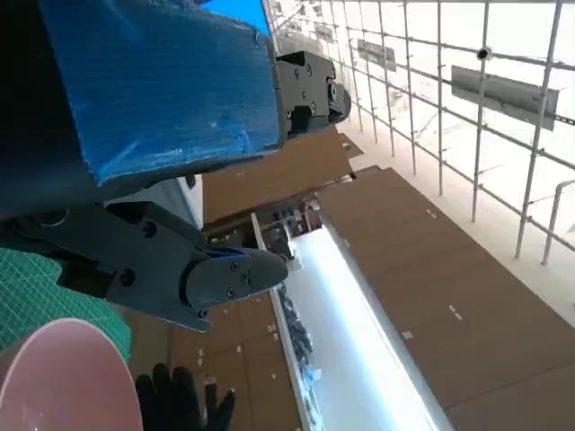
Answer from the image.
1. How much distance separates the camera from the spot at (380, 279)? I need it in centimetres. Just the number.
268.0
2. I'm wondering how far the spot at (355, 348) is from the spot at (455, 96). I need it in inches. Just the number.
98.1
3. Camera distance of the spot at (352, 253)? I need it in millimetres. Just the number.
2969
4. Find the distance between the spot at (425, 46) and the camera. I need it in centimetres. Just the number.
348.7
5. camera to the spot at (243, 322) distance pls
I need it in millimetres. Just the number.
2629
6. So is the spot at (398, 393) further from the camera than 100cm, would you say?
yes
